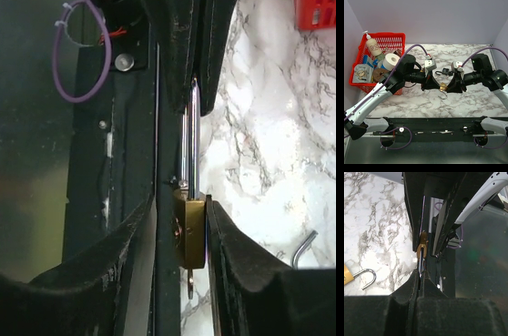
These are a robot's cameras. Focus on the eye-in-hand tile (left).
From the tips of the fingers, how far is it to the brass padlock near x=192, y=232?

approximately 19 millimeters

